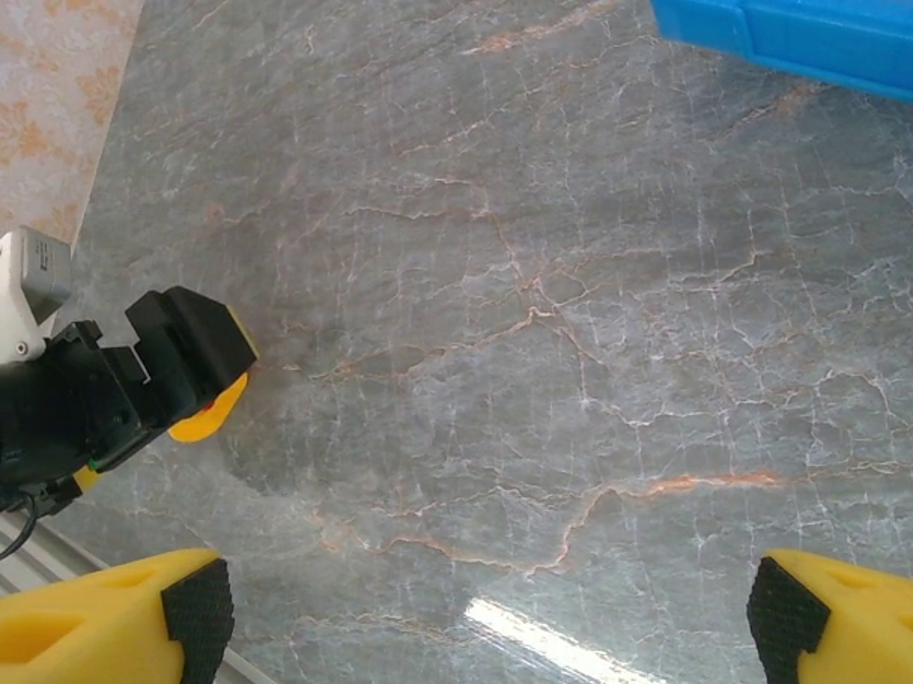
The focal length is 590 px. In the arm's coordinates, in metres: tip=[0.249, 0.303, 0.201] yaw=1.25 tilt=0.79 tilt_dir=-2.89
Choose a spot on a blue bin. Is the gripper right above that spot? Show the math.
Blue bin: pixel (897, 48)
Where the gripper would land: (692, 507)
Offset right in the picture ≈ 0.086 m
Offset up in the picture ≈ 0.160 m
Picture right, in the arm's axes = (cos(yaw), sin(yaw)) = (cos(1.25), sin(1.25)) = (0.315, 0.949)
Picture up, in the arm's axes = (-sin(yaw), cos(yaw)) = (-0.949, 0.315)
Move = offset right × picture right + offset up × picture up = 0.086 × (0.315, 0.949) + 0.160 × (-0.949, 0.315) = (-0.125, 0.132) m
Goal = tip + move = (0.249, 0.303) + (-0.125, 0.132) = (0.124, 0.435) m
Distance to move = √((-0.125)² + 0.132²) = 0.182 m
Lined up (within 0.02 m)? 0.182 ≥ 0.02, so no
